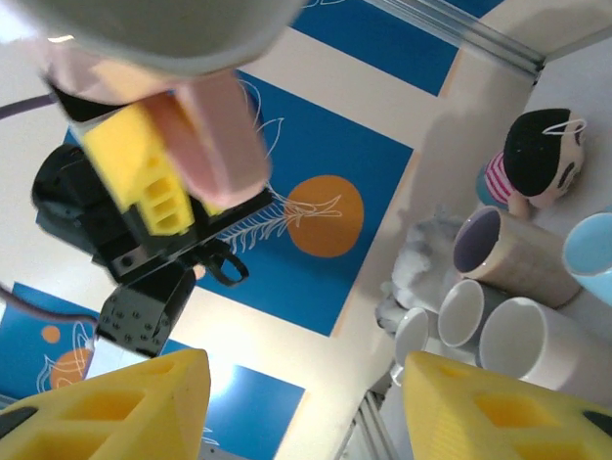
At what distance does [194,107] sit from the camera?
9.8cm

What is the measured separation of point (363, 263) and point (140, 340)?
1.725 ft

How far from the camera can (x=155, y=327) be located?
0.986ft

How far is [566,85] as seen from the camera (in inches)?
23.31

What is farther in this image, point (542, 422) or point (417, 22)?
point (417, 22)

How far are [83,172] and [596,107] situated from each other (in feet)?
1.998

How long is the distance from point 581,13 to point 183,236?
0.694 metres

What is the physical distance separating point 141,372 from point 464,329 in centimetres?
42.2

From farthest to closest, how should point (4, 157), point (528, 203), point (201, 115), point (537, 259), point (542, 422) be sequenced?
point (4, 157), point (528, 203), point (537, 259), point (201, 115), point (542, 422)

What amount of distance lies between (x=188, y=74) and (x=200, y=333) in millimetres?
746

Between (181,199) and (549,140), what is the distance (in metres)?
0.460

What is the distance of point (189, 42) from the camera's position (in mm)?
87

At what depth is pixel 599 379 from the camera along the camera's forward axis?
12.83 inches

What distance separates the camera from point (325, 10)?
2.285ft

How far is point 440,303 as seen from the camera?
0.578 m

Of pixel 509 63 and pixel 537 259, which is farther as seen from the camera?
pixel 509 63

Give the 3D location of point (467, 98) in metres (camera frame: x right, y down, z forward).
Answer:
(0.314, -0.255, 0.744)

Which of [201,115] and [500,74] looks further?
[500,74]

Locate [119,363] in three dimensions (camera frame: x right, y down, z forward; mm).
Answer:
(-160, 115, 326)

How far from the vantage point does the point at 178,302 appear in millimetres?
316

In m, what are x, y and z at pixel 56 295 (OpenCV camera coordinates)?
(-0.488, 0.127, 0.737)

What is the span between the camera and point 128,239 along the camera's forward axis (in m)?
0.202

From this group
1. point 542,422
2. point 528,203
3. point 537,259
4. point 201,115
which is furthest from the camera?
point 528,203
